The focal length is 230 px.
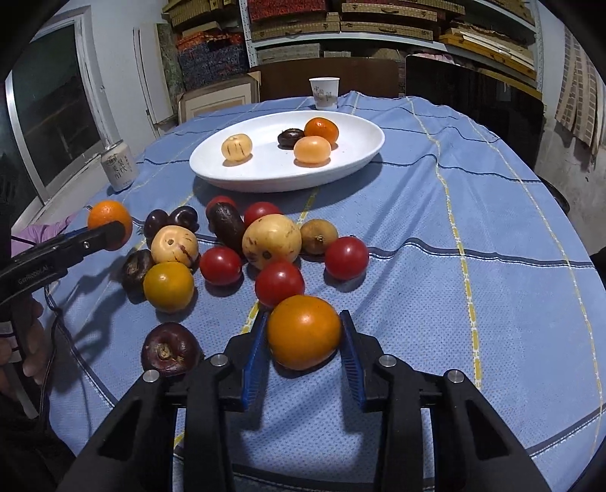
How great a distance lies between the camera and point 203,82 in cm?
121.3

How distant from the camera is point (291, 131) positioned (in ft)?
0.957

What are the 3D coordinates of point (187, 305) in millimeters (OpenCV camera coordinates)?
(-86, 35, 155)

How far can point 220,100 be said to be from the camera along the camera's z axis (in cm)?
118.4

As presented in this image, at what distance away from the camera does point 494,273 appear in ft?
0.469

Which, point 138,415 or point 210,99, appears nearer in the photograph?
point 138,415

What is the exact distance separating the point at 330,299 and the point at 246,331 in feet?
0.191

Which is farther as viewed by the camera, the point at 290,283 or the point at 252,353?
the point at 290,283

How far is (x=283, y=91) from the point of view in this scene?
114.5 centimetres

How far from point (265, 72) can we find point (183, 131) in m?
0.973

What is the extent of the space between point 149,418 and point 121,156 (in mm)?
441

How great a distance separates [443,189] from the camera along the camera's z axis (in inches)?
8.54

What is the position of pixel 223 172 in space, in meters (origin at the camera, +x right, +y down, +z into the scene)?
(-0.103, -0.110, 0.272)

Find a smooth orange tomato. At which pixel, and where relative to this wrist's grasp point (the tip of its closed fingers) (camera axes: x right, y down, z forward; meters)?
(304,331), offset (-0.001, -0.003, -0.028)

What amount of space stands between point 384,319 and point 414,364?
34 mm

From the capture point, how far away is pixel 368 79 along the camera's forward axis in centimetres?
100.0

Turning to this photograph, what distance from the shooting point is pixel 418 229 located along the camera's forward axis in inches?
7.05

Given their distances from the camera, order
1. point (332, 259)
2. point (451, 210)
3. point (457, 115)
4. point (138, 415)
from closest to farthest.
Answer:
point (138, 415)
point (332, 259)
point (451, 210)
point (457, 115)
